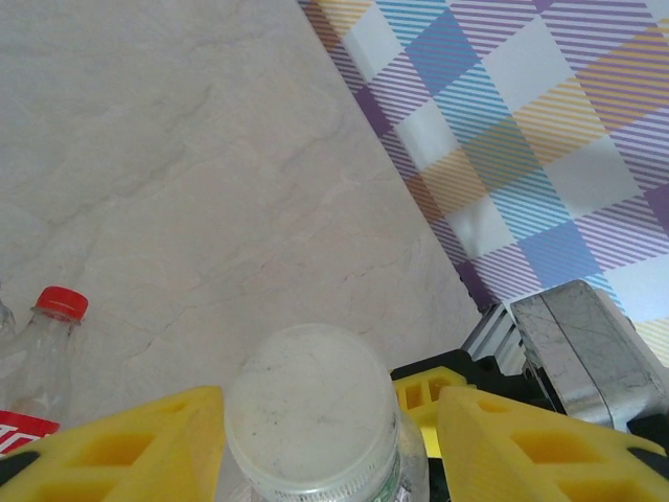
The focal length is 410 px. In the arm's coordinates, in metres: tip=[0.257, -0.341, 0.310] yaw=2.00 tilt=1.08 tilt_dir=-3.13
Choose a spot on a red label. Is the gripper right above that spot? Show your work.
Red label: at (19, 429)
Where the gripper would land: (332, 407)
Gap right in the picture ~ -0.049 m
Gap up in the picture ~ 0.007 m (as if seen from straight overhead; perspective puts the point's pixel below the landing spot)
Picture right, in the arm's axes = (cos(yaw), sin(yaw)) = (cos(2.00), sin(2.00)) = (-0.416, 0.909)
Picture up, in the arm's axes = (-sin(yaw), cos(yaw)) = (-0.909, -0.416)
Move = gap right * picture right + gap up * picture up = -0.049 * (-0.416, 0.909) + 0.007 * (-0.909, -0.416) = (0.014, -0.047) m
New position = tip + move = (0.257, -0.341) + (0.014, -0.047) = (0.271, -0.388) m
Length of the move = sqrt(0.014**2 + (-0.047)**2) = 0.049 m
Lined up (within 0.02 m)? 0.049 >= 0.02, so no
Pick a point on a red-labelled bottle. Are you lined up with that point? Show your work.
Red-labelled bottle: at (36, 386)
Where the gripper would land: (332, 407)
Gap right in the picture ~ -0.047 m
Gap up in the picture ~ 0.032 m
Picture right, in the arm's axes = (cos(yaw), sin(yaw)) = (cos(2.00), sin(2.00)) = (-0.416, 0.909)
Picture up, in the arm's axes = (-sin(yaw), cos(yaw)) = (-0.909, -0.416)
Move = gap right * picture right + gap up * picture up = -0.047 * (-0.416, 0.909) + 0.032 * (-0.909, -0.416) = (-0.010, -0.056) m
New position = tip + move = (0.257, -0.341) + (-0.010, -0.056) = (0.247, -0.397) m
Length of the move = sqrt((-0.010)**2 + (-0.056)**2) = 0.057 m
Lined up (within 0.02 m)? 0.057 >= 0.02, so no
